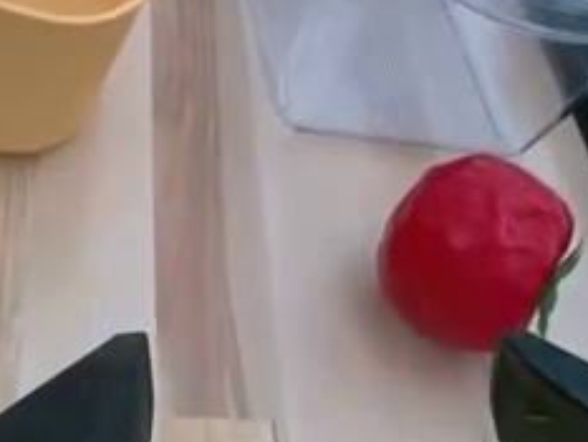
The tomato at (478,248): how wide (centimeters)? 6.2cm
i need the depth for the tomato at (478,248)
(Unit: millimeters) 271mm
